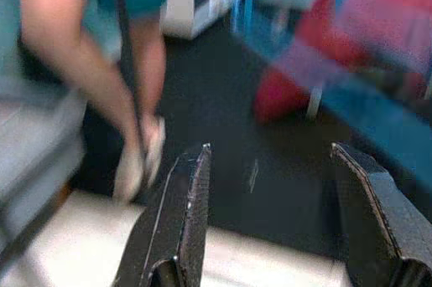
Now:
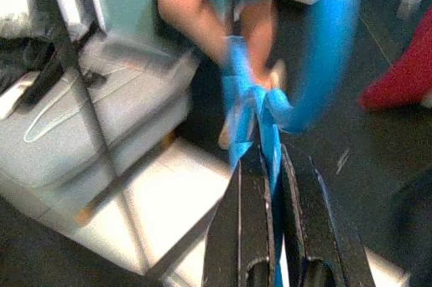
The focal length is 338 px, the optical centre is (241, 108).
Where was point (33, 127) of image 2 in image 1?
out of view
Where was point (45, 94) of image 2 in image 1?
out of view
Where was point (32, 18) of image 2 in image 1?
out of view
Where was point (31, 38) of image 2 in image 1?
out of view
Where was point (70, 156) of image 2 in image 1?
out of view
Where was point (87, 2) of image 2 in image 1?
out of view
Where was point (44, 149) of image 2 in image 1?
out of view
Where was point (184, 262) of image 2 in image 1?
out of view
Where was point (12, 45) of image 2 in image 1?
out of view
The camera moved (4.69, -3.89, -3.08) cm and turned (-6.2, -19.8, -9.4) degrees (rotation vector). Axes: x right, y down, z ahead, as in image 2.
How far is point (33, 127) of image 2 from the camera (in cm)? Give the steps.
In image 1: out of view, so can't triangulate
Depth: about 77.5 cm
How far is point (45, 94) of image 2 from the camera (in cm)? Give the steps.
In image 1: out of view, so can't triangulate
Depth: about 85.9 cm
